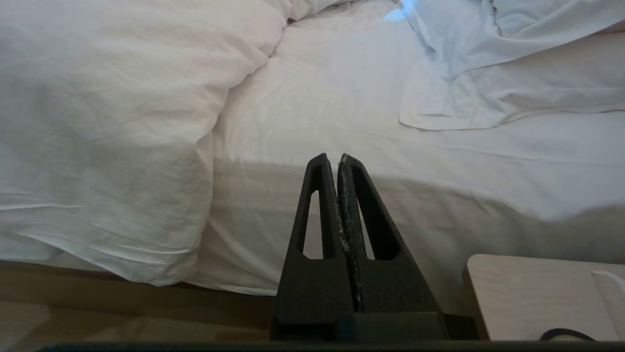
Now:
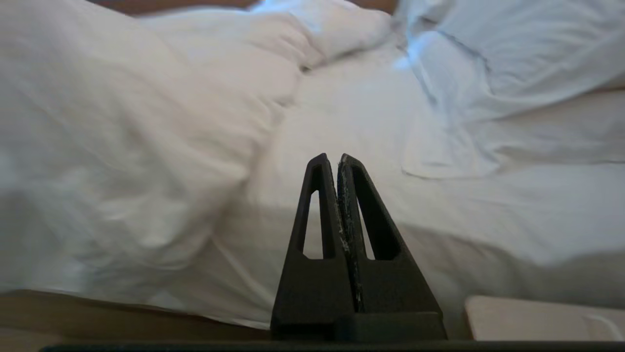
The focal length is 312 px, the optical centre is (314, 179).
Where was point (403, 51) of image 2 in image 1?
[397, 2]
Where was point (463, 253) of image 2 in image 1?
[464, 210]
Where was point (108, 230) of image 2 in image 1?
[69, 191]
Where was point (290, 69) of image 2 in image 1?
[275, 16]
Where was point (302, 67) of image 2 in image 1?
[287, 18]
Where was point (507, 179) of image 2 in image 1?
[513, 130]
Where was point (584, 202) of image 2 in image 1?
[596, 153]
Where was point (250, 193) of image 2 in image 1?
[229, 147]
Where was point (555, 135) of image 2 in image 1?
[568, 80]
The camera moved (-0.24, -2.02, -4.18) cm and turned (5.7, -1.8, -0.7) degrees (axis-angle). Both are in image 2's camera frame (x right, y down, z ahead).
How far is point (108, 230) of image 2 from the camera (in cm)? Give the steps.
Match in image 1: (69, 191)
Lens distortion: small
Without the rotation = (69, 191) rotated by (-5.7, 1.8, 0.7) degrees = (82, 219)
Parallax in x = 82 - 108 = -26 px
Pixels from centre = 82 - 314 = -232 px
Depth = (focal length * move right - pixels from centre * move ahead) / parallax = (312 * (-0.24) - (-232) * (-4.18)) / (-26) = (-74.88 - 969.76) / (-26) = -1044.64 / (-26) = 40.2 cm
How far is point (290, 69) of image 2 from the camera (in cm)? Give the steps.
Match in image 1: (275, 16)
Lens distortion: small
Without the rotation = (275, 16) rotated by (-5.7, 1.8, 0.7) degrees = (288, 54)
Parallax in y = 54 - 69 = -15 px
Pixels from centre = 54 - 179 = -125 px
Depth = (focal length * move down - pixels from centre * move ahead) / parallax = (312 * (-2.02) - (-125) * (-4.18)) / (-15) = (-630.24 - 522.5) / (-15) = -1152.74 / (-15) = 76.8 cm
